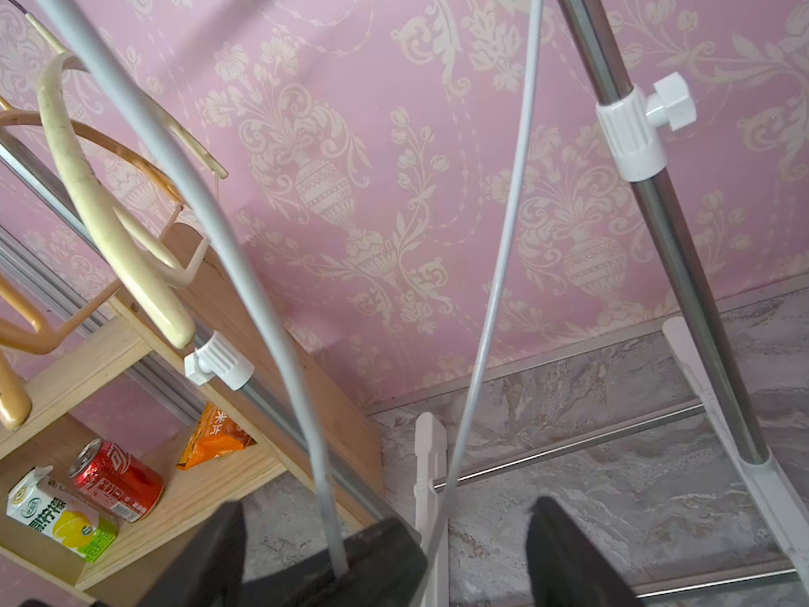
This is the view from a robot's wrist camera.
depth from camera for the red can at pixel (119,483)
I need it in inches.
24.6

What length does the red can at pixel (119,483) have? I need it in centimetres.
12.0

